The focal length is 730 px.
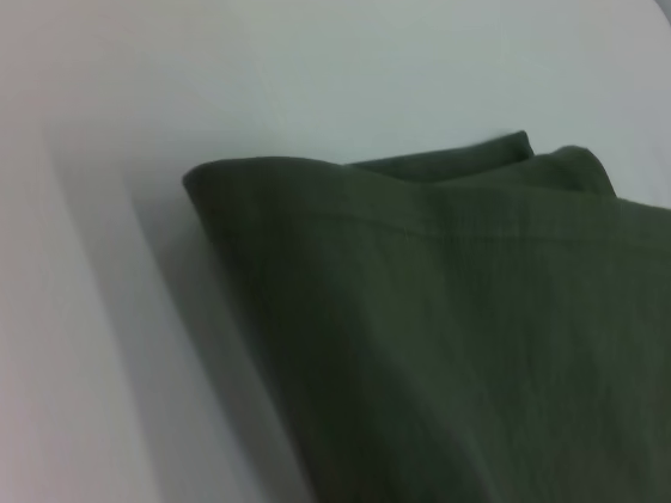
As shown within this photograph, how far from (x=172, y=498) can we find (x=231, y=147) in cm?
10.8

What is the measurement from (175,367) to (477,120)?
21.8 centimetres

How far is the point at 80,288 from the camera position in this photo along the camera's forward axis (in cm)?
17.2

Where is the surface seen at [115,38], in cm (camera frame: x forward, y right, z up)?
(21.1, -6.3, 6.1)

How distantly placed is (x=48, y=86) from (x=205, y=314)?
0.072m

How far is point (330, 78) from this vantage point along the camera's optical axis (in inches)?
10.96

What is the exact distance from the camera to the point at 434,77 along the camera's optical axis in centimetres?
33.5

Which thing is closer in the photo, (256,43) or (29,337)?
(29,337)

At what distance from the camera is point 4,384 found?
0.152 metres

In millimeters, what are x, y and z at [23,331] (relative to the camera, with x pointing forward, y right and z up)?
(159, -68, -18)

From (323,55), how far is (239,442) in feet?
0.517

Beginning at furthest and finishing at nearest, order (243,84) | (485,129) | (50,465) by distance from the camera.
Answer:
(485,129), (243,84), (50,465)

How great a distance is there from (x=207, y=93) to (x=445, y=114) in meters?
0.135

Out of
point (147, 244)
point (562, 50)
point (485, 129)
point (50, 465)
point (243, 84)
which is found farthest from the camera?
point (562, 50)

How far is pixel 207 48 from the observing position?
0.237 m

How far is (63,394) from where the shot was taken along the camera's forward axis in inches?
6.28

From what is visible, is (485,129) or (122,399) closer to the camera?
(122,399)

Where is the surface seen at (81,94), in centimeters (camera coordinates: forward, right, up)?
(19.5, -6.8, 4.2)

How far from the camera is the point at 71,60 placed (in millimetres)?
197

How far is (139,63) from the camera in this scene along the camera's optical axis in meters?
0.214

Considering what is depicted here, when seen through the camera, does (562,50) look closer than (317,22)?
No

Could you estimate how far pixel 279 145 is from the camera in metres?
0.243

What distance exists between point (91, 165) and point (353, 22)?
0.155 metres
